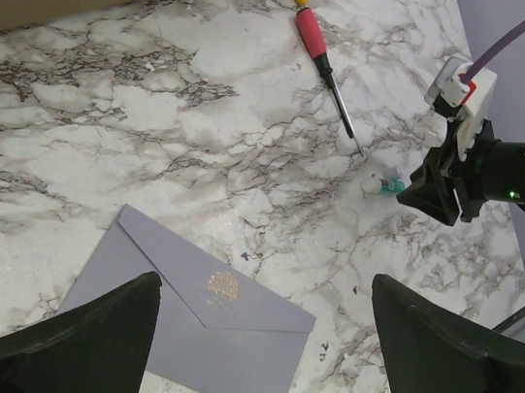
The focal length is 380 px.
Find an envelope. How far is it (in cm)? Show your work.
Pixel: (231, 339)
Edges: (161, 374), (227, 265)
Size in pixels = sqrt((227 - 161)**2 + (374 - 265)**2) = 127 px
Physical size ~ 11.0 cm
Distance = focal length * physical size / size in pixels = 380 * 11.0 / 127 = 32.9 cm
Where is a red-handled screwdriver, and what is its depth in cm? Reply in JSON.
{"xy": [309, 26], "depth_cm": 45.3}
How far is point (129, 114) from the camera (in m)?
0.329
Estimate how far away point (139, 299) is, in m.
0.126
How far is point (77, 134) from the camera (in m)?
0.302
